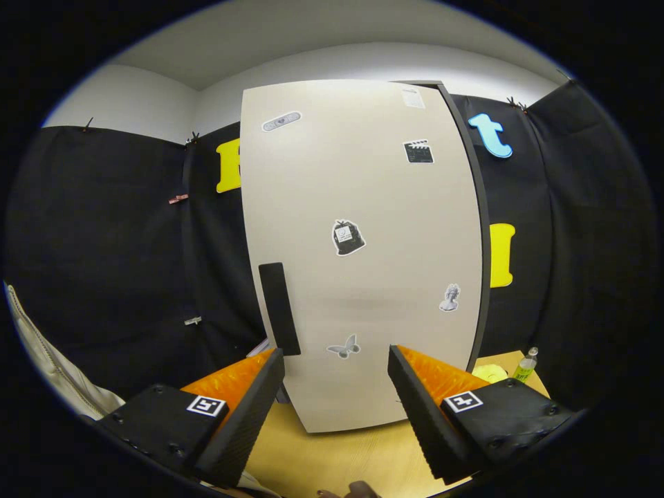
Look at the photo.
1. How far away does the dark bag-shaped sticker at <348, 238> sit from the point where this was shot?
0.279 m.
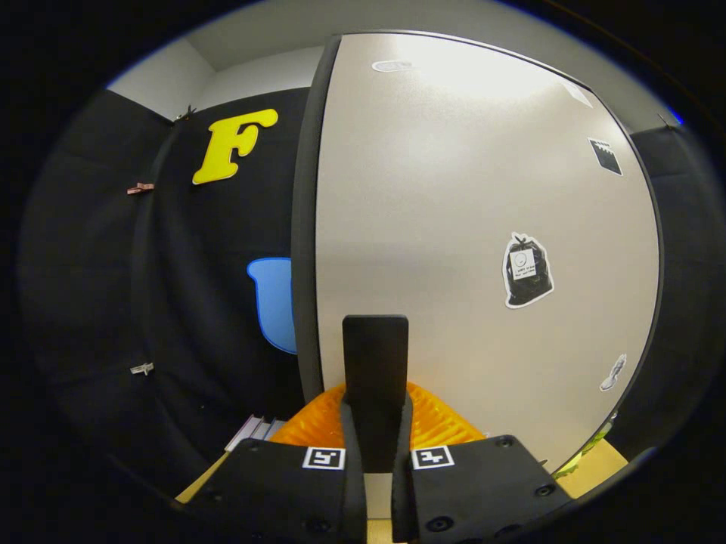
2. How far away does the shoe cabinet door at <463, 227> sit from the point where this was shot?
0.124 m.
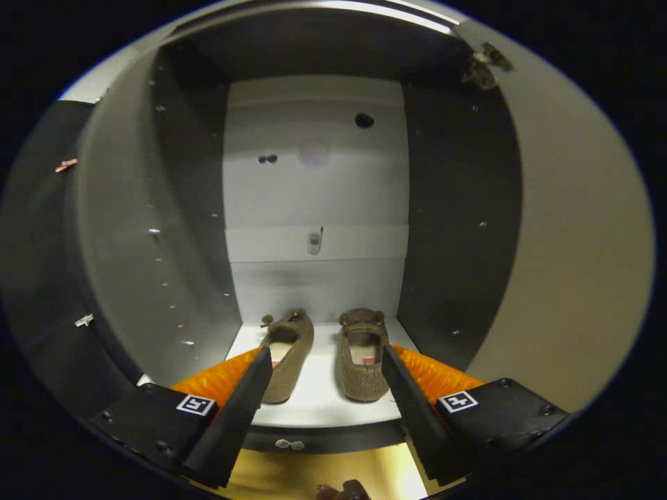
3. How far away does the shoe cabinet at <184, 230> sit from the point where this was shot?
0.233 m.
